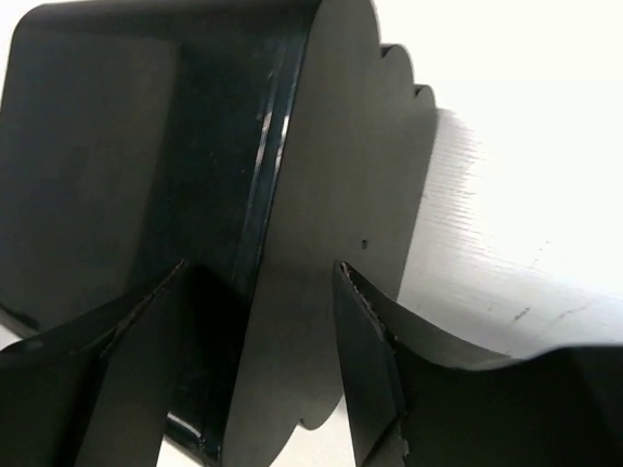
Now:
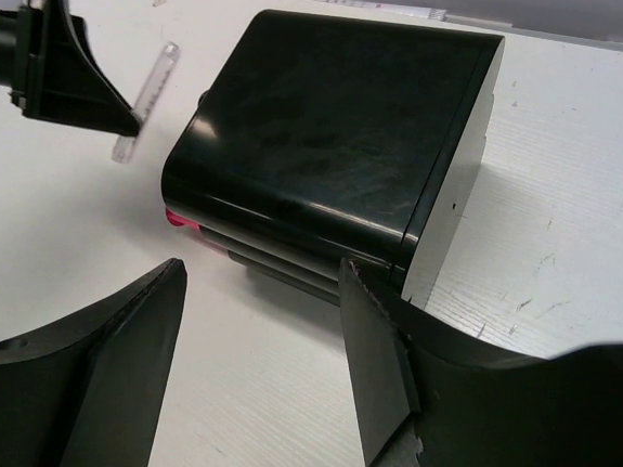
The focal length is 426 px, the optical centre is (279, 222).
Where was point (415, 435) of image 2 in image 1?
on the gripper
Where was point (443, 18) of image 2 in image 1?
out of view
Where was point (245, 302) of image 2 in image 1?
hidden
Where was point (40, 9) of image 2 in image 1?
out of view
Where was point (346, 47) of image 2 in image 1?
[107, 74]
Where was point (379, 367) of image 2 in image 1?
on the gripper
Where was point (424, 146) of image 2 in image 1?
[215, 265]
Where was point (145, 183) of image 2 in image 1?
hidden
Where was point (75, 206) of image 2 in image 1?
hidden
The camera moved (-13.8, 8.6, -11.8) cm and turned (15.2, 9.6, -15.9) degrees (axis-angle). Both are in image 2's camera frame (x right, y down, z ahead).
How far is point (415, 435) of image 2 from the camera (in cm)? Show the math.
Match in image 1: it moves with the camera, so can't triangulate
Depth ≈ 7.1 cm
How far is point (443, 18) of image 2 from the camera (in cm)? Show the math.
Match in image 1: out of view, so can't triangulate
Depth ≈ 52.3 cm
